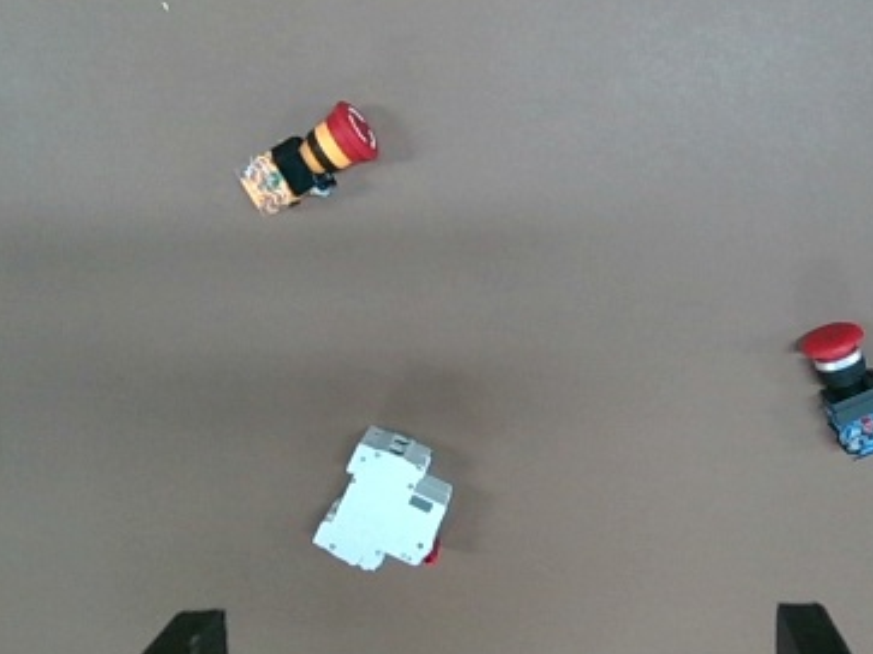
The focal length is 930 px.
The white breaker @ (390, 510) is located 42 cm from the end effector's fingertips.
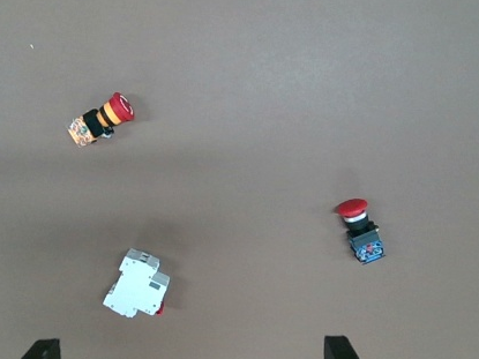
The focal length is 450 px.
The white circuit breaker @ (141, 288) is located 42 cm from the end effector's fingertips.
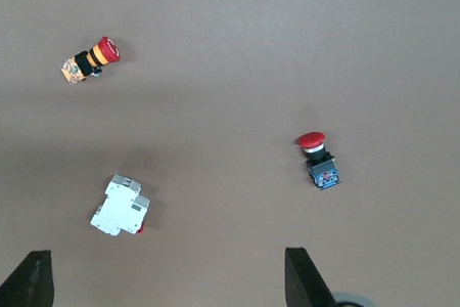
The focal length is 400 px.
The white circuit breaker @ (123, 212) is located 42 cm from the end effector's fingertips.
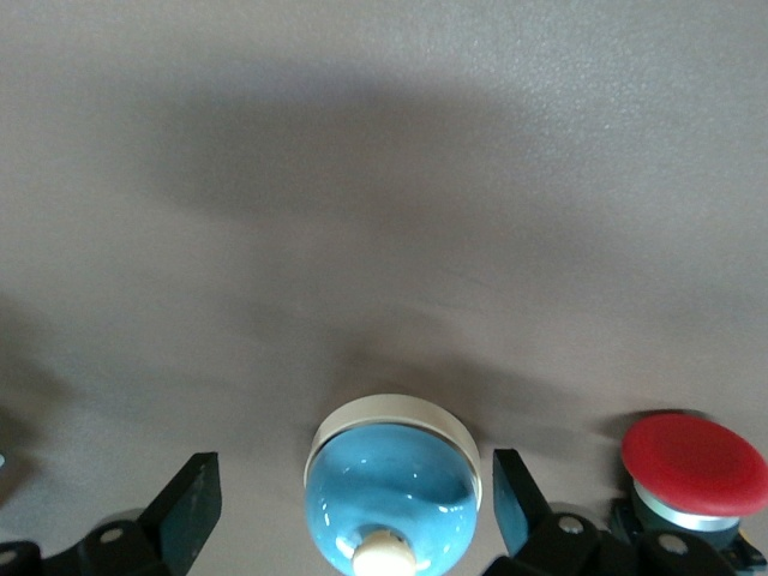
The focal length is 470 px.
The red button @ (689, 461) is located 10 cm from the end effector's fingertips.
